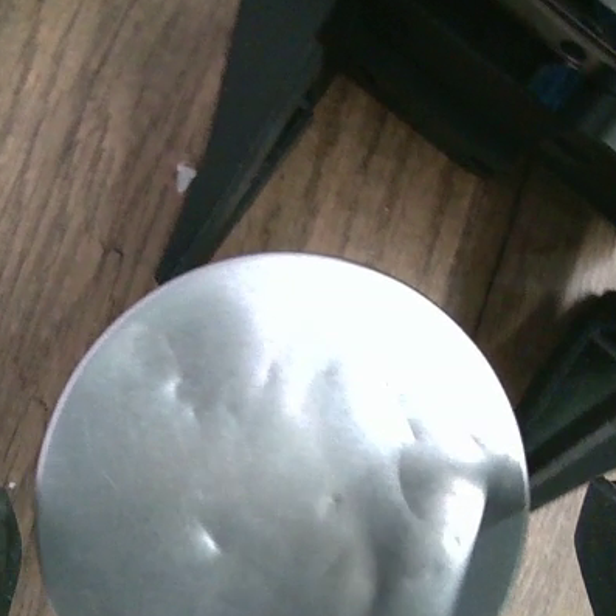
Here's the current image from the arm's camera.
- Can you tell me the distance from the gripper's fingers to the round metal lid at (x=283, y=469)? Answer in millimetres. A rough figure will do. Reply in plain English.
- approx 8 millimeters
